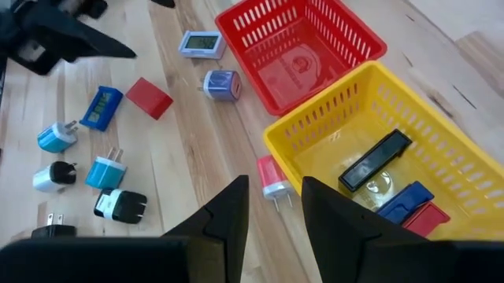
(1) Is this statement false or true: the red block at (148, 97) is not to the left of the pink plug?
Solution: false
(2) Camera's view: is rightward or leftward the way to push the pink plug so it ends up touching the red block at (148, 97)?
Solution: leftward
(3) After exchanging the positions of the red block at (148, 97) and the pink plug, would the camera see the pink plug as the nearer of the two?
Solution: no
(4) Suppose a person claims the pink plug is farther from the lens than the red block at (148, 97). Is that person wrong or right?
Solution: wrong
